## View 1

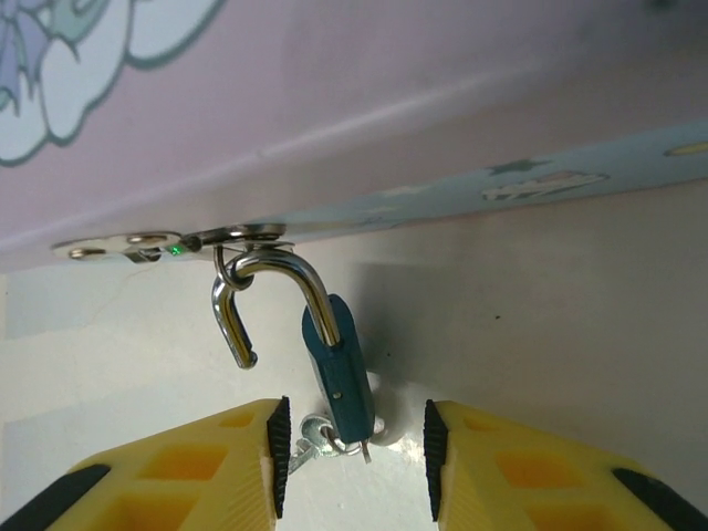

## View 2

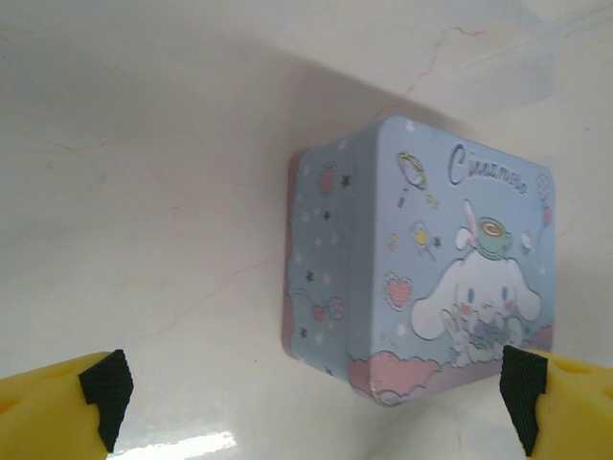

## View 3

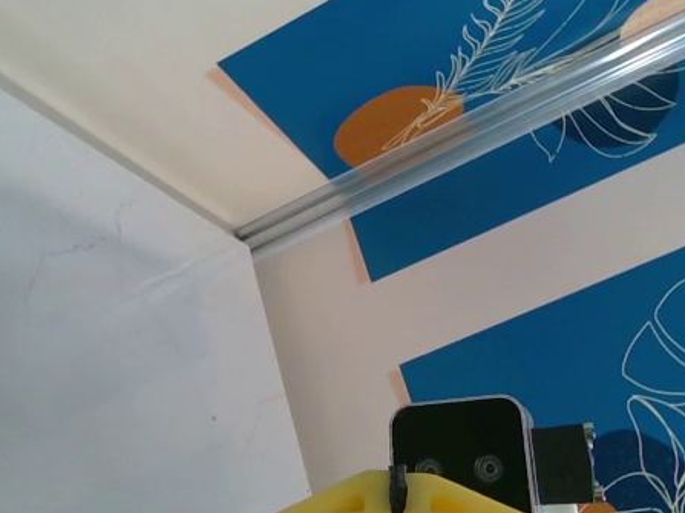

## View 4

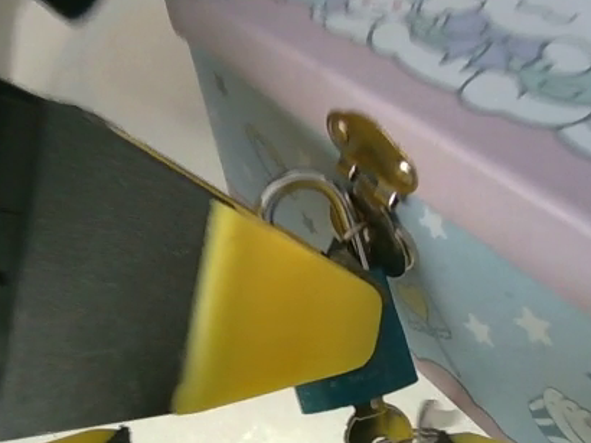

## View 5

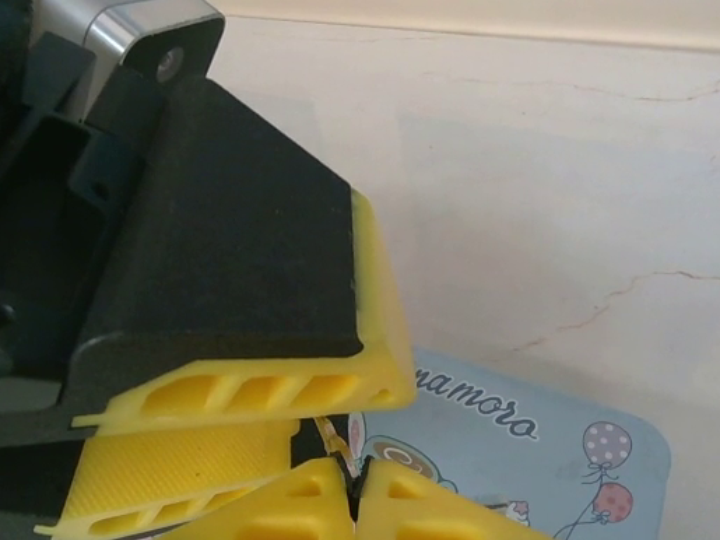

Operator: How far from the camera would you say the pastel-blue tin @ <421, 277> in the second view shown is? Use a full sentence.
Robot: The pastel-blue tin @ <421, 277> in the second view shown is at a depth of 6.9 inches.
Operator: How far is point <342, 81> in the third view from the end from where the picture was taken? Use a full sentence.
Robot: The depth of point <342, 81> in the third view from the end is 25.0 inches.
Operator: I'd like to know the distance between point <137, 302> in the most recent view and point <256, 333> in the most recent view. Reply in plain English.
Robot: Straight-line distance, point <137, 302> in the most recent view to point <256, 333> in the most recent view: 0.6 inches.
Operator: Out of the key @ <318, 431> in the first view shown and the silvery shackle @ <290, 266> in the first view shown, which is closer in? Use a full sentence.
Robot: Of the key @ <318, 431> in the first view shown and the silvery shackle @ <290, 266> in the first view shown, the shallower in depth is the silvery shackle.
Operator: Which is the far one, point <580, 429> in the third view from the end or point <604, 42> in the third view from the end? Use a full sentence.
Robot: Out of point <580, 429> in the third view from the end and point <604, 42> in the third view from the end, the one further from the camera is point <604, 42> in the third view from the end.
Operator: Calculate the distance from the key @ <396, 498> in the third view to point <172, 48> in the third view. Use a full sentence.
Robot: The segment joining the key @ <396, 498> in the third view and point <172, 48> in the third view has a length of 20.8 inches.
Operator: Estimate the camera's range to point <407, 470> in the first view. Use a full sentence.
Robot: The range from the camera to point <407, 470> in the first view is 4.2 inches.
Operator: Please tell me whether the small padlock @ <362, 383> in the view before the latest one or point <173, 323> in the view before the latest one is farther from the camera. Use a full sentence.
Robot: Checking the small padlock @ <362, 383> in the view before the latest one against point <173, 323> in the view before the latest one, the farther from the camera turns out to be the small padlock @ <362, 383> in the view before the latest one.
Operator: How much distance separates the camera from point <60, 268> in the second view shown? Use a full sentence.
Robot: Point <60, 268> in the second view shown has a depth from the camera of 6.1 inches.
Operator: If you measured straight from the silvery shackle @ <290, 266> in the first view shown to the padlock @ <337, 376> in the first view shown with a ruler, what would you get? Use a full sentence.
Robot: The padlock @ <337, 376> in the first view shown lies at a distance from the silvery shackle @ <290, 266> in the first view shown of about 1.1 inches.
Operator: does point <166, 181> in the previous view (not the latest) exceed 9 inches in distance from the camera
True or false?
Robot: false
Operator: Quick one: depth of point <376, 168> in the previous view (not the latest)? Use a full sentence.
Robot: The range from the camera to point <376, 168> in the previous view (not the latest) is 4.4 inches.
